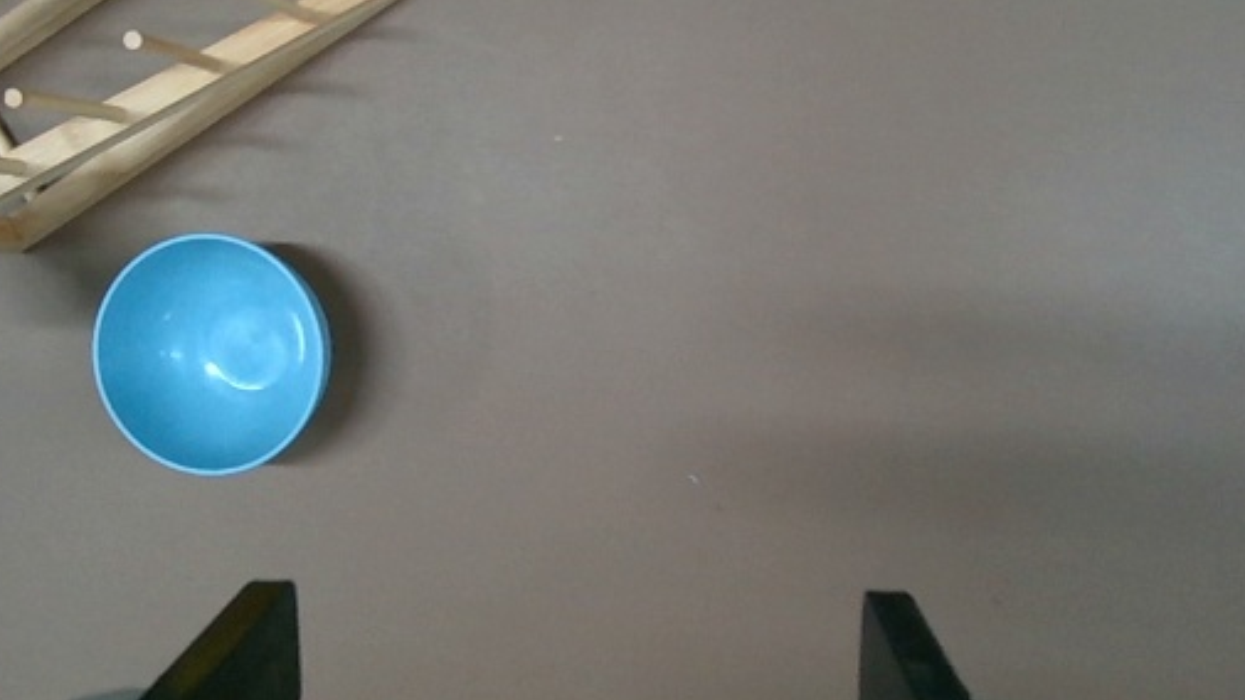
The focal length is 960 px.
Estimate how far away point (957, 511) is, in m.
0.554
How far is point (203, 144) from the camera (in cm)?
57.6
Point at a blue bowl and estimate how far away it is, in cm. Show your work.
Location: (208, 353)
Opposite edges: (123, 268), (294, 438)
Size in pixels = √((294 - 123)² + (438 - 268)²) = 241 px
Physical size ≈ 13.3 cm
Depth = focal length × physical size / size in pixels = 960 × 13.3 / 241 = 53.0 cm
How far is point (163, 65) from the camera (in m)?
0.579
